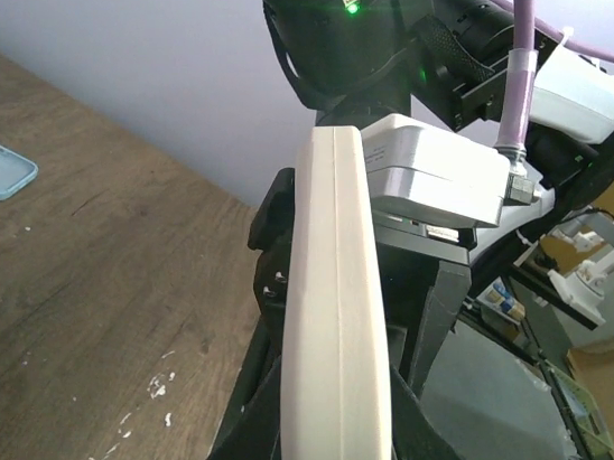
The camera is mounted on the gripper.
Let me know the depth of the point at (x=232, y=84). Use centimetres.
71.1 centimetres.
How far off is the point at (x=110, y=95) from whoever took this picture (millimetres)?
746 millimetres.
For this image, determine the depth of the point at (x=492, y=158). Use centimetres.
13.8 centimetres.
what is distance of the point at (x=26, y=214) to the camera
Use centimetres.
48.2 centimetres.
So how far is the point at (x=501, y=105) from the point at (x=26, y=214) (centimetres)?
47.9 centimetres.
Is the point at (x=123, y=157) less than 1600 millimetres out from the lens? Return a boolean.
True
